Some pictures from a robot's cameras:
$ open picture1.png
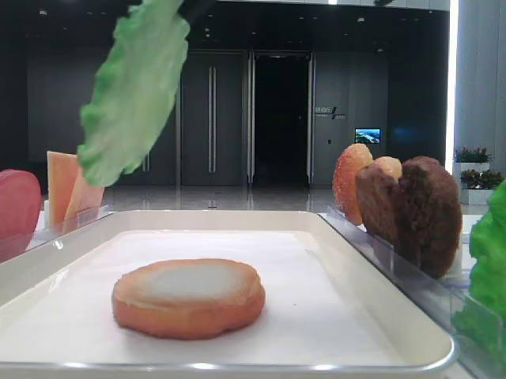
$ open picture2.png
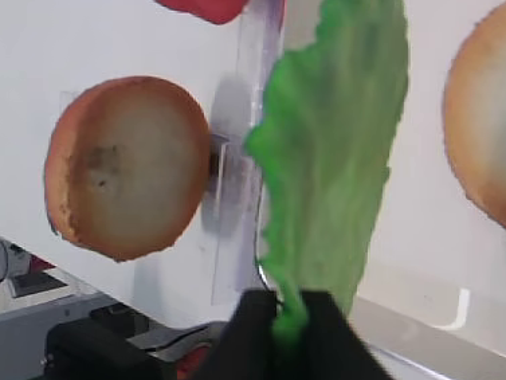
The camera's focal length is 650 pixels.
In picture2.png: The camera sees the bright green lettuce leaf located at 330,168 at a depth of 13.0 cm.
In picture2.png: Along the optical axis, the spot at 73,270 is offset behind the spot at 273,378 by 37.5 cm.
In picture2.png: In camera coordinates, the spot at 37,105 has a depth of 48.5 cm.
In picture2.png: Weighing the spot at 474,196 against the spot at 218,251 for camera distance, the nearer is the spot at 474,196.
